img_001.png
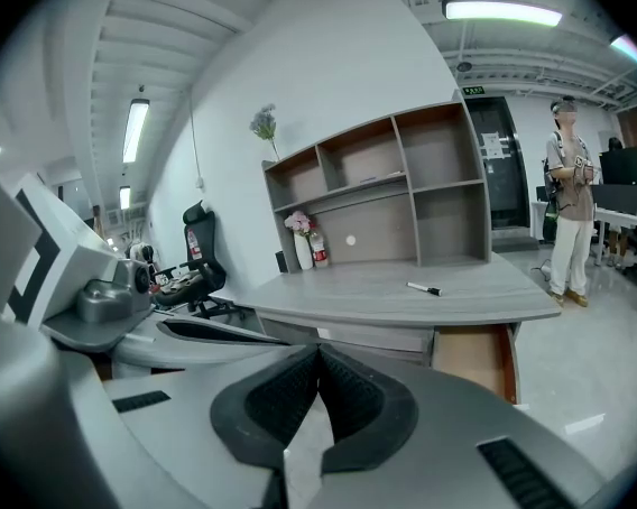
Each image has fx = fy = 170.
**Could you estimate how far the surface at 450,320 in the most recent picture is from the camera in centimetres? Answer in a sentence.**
It's roughly 26.9 cm from the lens.

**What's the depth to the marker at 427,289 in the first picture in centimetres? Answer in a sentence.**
Its depth is about 39.2 cm.

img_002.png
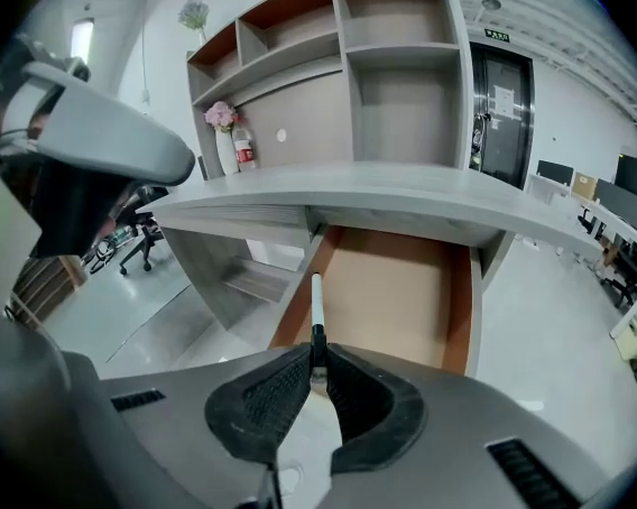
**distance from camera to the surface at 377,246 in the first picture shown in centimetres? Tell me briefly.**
About 75.8 cm.

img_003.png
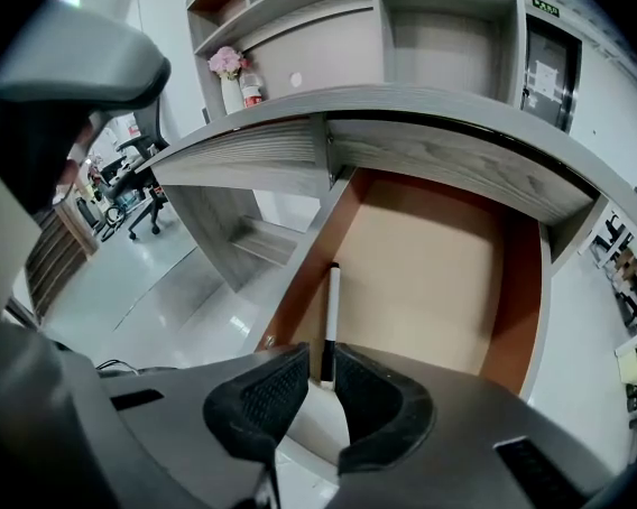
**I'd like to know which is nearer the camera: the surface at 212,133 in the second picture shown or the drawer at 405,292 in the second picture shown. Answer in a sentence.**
It looks like the drawer at 405,292 in the second picture shown is nearer.

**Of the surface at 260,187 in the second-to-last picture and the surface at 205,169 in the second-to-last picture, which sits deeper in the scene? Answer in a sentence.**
The surface at 205,169 in the second-to-last picture is further.

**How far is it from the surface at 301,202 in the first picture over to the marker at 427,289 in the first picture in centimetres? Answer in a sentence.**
My estimate is 59.3 cm.

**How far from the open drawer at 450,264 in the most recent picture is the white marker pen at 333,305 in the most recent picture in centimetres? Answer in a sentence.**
My estimate is 11.3 cm.

